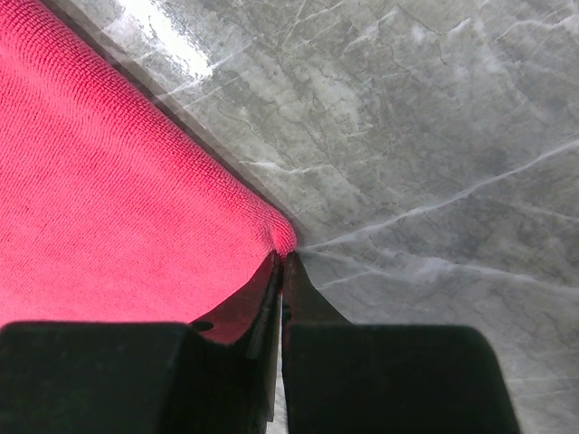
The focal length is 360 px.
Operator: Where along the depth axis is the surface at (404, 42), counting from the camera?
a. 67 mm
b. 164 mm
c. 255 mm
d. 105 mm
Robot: d
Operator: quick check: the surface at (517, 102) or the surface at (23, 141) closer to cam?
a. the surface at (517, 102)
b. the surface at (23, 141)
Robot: a
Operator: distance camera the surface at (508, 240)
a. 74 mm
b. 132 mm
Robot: b
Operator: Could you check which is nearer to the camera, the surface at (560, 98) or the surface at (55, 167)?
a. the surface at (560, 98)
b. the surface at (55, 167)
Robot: a
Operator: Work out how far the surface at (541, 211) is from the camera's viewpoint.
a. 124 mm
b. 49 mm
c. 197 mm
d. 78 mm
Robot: a
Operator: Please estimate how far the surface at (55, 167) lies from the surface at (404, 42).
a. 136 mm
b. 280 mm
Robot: a
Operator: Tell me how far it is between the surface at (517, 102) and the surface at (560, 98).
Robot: 12 mm.
